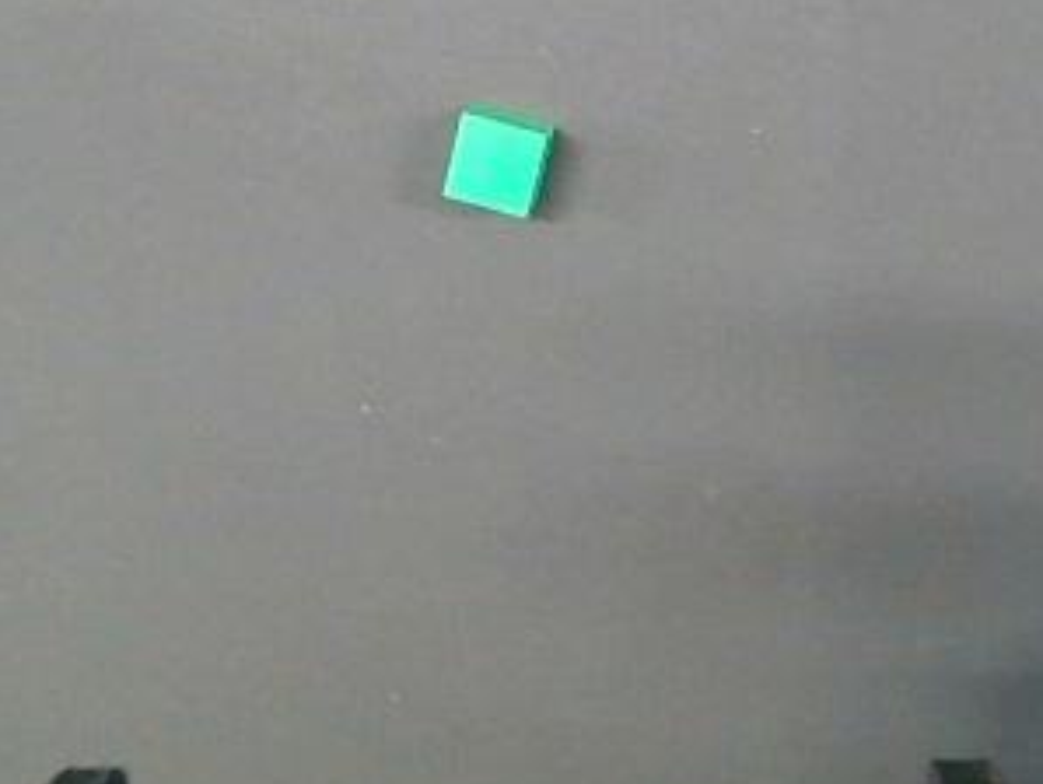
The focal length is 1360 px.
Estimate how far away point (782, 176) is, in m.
0.569
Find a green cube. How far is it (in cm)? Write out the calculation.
Location: (498, 169)
Edge pixels: (488, 212), (513, 114)
Span in pixels = sqrt((513 - 488)^2 + (212 - 114)^2) = 101 px
Physical span: about 4.1 cm
Depth = focal length * physical span / span in pixels = 1360 * 4.1 / 101 = 55.2 cm
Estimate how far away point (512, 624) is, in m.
0.628
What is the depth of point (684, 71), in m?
0.560
